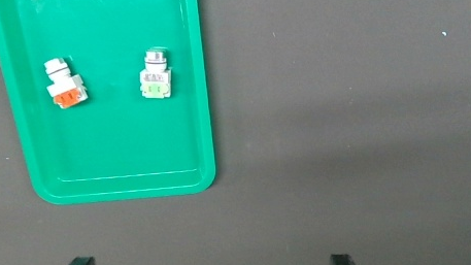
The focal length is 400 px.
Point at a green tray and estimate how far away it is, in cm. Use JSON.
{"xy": [91, 8], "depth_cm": 52.8}
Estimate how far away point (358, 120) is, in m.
0.580
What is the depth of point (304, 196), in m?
0.614
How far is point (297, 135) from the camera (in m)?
0.585
